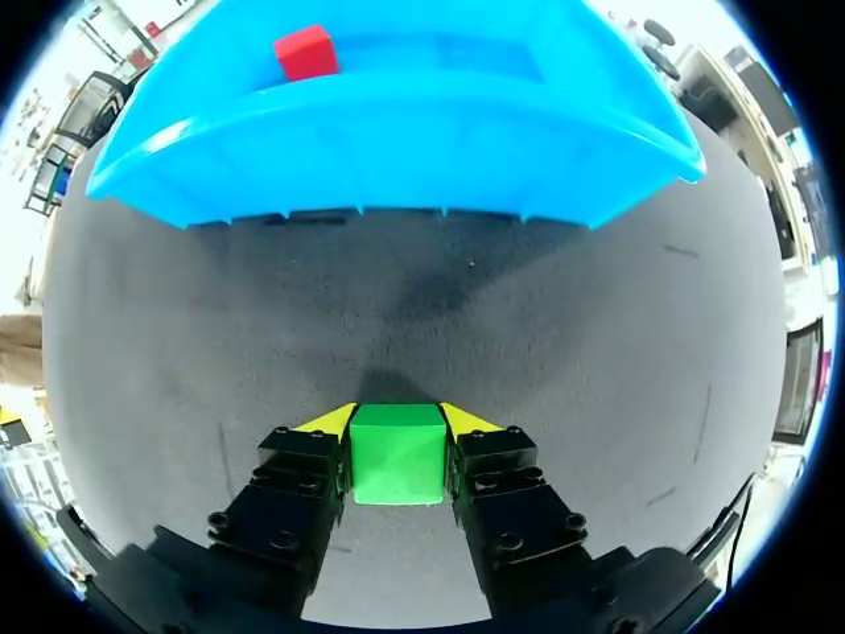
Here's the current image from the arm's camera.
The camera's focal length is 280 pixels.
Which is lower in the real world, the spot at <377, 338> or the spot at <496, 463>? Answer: The spot at <377, 338> is lower.
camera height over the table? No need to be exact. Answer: The camera is at 109 mm.
